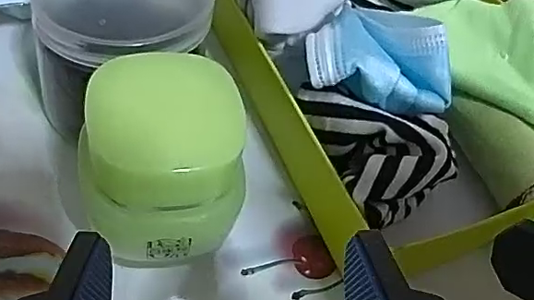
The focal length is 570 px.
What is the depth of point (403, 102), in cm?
19.8
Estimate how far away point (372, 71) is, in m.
0.195
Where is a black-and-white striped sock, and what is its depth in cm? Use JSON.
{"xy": [379, 154], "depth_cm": 18.8}
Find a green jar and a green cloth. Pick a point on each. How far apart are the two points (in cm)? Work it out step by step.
Green jar: at (162, 154), depth ≈ 15.6 cm
Green cloth: at (499, 62), depth ≈ 23.5 cm
Gap in the image plane ≈ 14.4 cm
Depth gap = 23.5 − 15.6 = 7.9 cm
Straight-line distance = √(gap in the image plane² + depth gap²) = √(14.4² + 7.9²) = 16.4 cm
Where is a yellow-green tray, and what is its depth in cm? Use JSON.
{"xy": [291, 108], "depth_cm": 21.4}
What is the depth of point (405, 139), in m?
0.189
